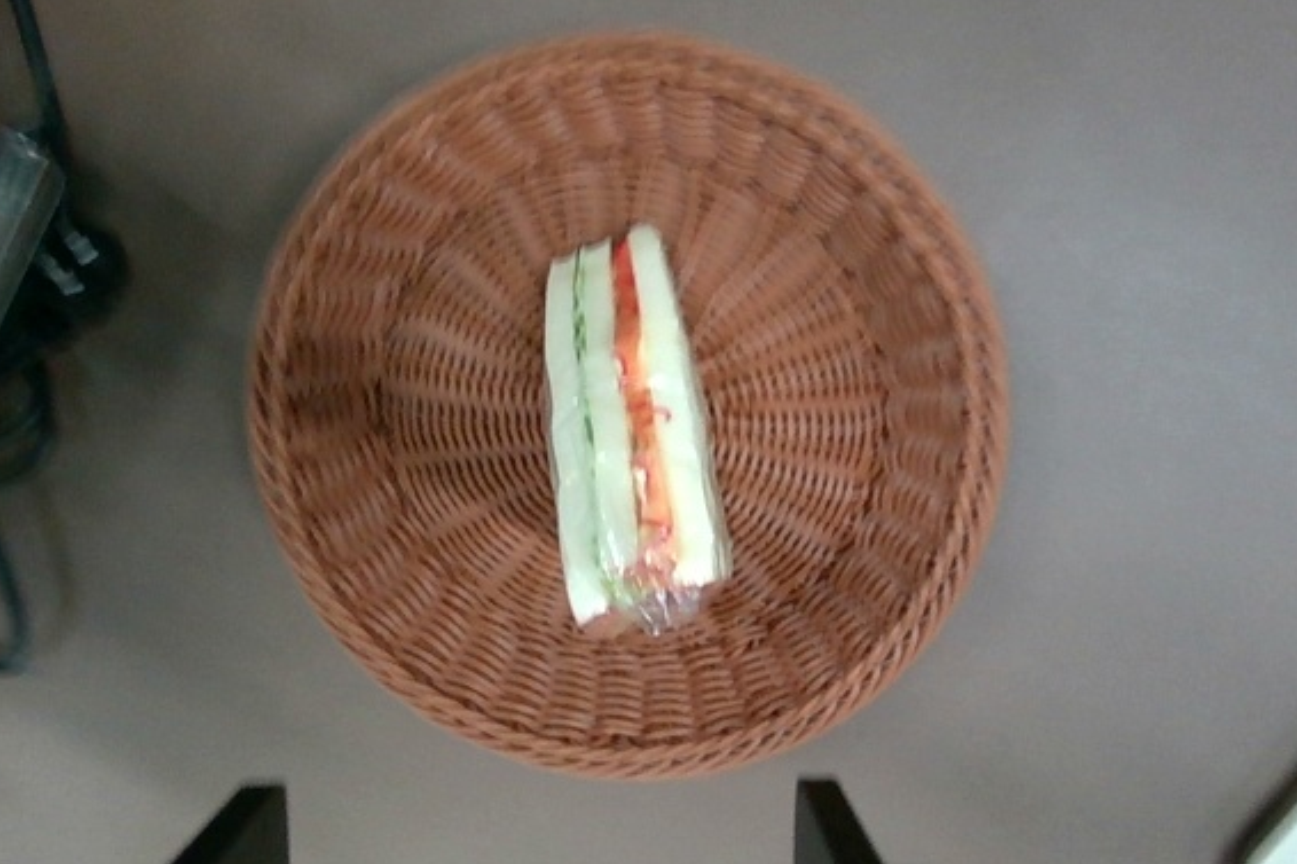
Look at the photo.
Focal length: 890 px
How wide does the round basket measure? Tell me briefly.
Approximately 29.2 centimeters.

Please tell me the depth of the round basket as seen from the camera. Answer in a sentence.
The camera is 33.3 centimeters from the round basket.

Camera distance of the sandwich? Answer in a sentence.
I'd estimate 28.9 centimeters.

